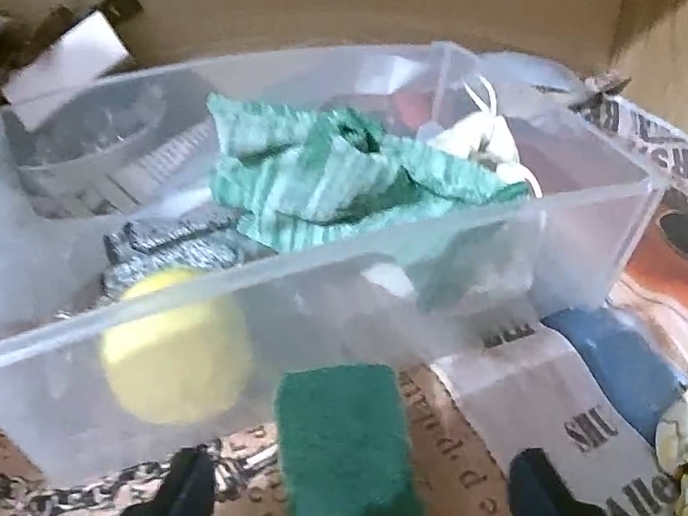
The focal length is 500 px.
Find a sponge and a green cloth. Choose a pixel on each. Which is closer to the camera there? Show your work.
Sponge: pixel (345, 446), depth ~ 12.9 cm
Green cloth: pixel (309, 178), depth ~ 15.7 cm
Comparison: 12.9 < 15.7
Closer to the camera: sponge
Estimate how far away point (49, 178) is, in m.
0.220
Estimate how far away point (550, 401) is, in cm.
18.0
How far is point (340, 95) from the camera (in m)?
0.264
